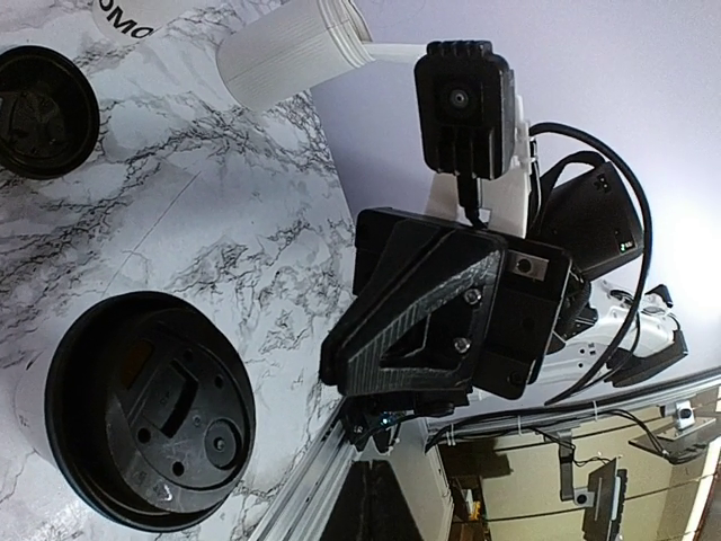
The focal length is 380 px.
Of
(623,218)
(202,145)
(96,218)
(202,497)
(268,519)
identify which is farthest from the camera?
(202,145)

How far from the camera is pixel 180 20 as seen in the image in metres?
0.303

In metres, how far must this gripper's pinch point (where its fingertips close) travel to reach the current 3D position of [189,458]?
0.064

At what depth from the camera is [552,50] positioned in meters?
0.518

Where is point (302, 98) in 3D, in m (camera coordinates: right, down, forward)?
(-0.103, -0.281, 0.547)

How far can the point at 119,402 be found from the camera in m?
0.091

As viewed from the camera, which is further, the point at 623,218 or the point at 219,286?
the point at 219,286

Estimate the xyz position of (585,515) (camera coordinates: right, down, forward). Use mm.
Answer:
(514, 562, 678)

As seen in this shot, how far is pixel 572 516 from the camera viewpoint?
260.8cm

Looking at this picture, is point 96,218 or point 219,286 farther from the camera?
point 219,286

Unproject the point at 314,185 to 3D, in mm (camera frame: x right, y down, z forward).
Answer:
(-75, -132, 528)

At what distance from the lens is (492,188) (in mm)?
163

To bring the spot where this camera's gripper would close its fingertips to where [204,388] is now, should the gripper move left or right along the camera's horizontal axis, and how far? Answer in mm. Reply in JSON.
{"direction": "left", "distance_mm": 59}

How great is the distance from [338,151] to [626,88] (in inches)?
21.30

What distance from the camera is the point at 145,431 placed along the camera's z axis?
0.097 metres

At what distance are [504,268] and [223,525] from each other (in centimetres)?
27.0

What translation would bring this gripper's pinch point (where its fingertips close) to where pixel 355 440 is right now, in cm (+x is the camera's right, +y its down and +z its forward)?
(-1.7, 15.2, 36.0)

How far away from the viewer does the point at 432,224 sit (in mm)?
153

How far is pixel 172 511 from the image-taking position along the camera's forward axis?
0.097 m

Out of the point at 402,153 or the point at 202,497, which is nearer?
the point at 202,497

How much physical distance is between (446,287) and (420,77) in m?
0.079

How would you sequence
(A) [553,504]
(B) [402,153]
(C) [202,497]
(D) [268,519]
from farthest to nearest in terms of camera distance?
1. (A) [553,504]
2. (B) [402,153]
3. (D) [268,519]
4. (C) [202,497]

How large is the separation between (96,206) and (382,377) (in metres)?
0.220

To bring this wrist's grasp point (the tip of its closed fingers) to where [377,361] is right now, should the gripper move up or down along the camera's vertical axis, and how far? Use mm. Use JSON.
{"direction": "up", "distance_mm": 28}

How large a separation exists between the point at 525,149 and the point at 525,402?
2.292 ft

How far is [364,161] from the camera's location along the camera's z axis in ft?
2.197
